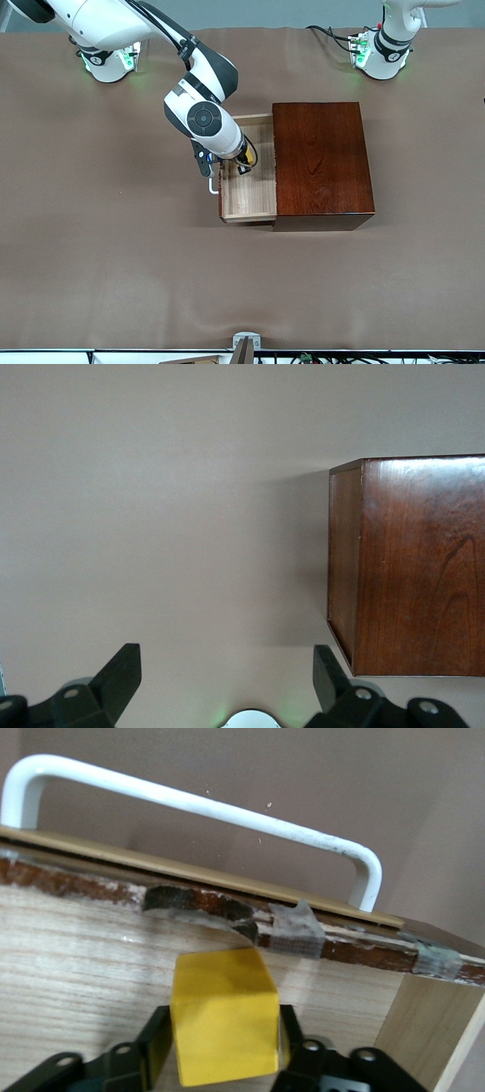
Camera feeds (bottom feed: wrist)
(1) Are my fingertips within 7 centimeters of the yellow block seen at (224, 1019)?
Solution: Yes
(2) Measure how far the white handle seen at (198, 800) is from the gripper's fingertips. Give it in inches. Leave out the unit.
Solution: 4.5
